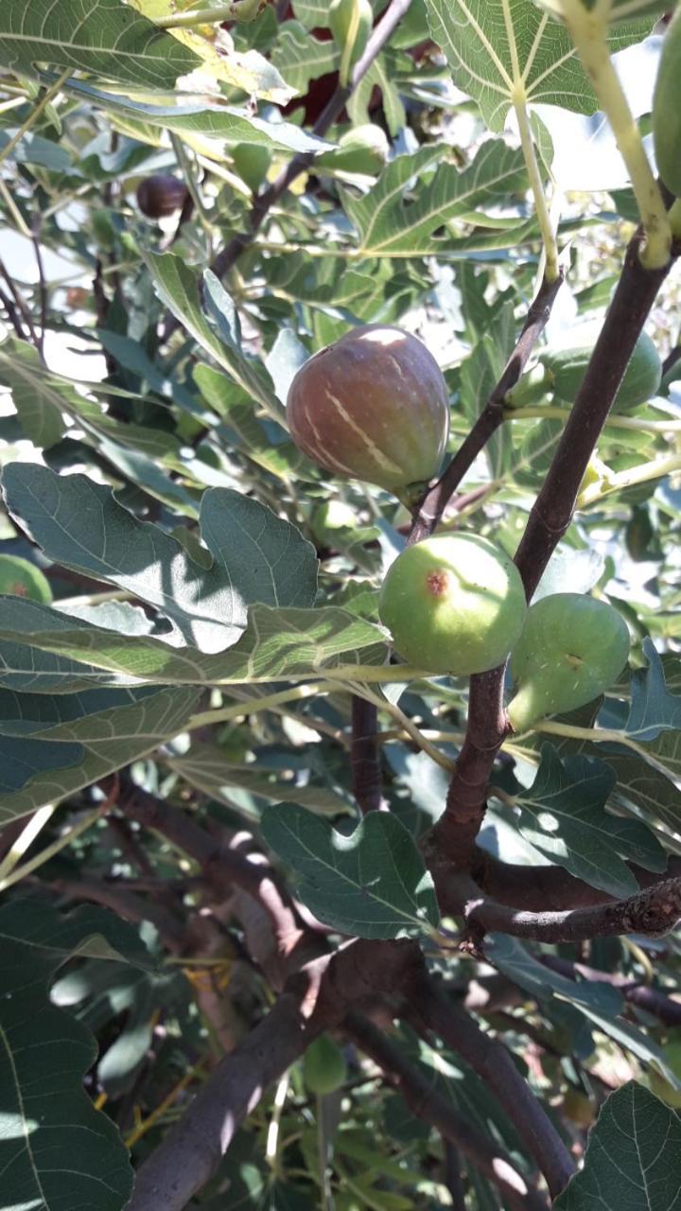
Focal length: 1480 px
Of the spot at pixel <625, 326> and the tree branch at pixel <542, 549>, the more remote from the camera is the tree branch at pixel <542, 549>.
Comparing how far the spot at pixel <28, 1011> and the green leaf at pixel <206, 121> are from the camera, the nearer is the green leaf at pixel <206, 121>.
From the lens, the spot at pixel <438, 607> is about 478 mm away.
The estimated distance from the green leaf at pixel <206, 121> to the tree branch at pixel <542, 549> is 213 mm.
